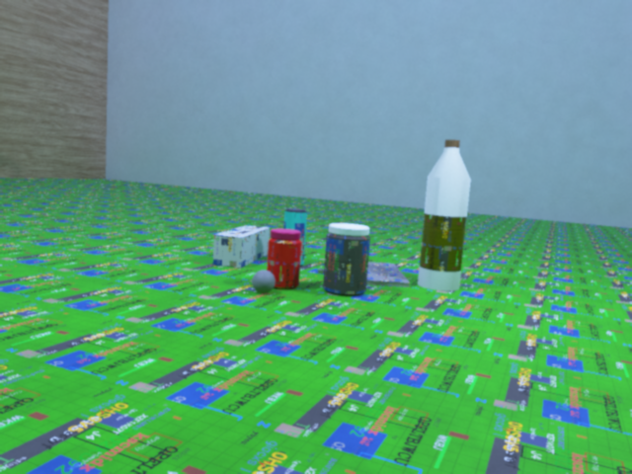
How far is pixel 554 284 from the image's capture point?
49.61 inches

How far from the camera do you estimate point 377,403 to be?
552mm

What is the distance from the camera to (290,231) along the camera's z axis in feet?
3.373

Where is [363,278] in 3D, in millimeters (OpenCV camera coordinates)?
(90, 79, 1012)

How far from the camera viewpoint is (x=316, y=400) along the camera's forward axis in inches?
21.63

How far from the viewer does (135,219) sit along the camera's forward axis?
1.979m

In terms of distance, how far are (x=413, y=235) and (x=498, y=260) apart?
1.699 feet

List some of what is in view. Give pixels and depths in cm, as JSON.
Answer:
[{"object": "bottle", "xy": [444, 221], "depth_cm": 109.7}, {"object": "jar", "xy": [284, 258], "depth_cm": 101.1}, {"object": "box", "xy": [240, 246], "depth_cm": 120.0}]

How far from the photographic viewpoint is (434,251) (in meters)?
1.112

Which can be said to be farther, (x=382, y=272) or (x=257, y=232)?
(x=257, y=232)

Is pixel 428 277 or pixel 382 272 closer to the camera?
pixel 428 277

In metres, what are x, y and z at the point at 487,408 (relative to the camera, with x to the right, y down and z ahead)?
(0.178, 0.178, 0.558)

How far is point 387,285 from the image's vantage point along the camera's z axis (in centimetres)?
112.3

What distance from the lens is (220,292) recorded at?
3.183 ft

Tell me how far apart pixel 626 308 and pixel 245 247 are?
2.634 ft

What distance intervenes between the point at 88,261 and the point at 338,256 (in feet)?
1.861

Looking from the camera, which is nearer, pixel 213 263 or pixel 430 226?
pixel 430 226

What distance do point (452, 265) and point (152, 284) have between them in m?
0.599
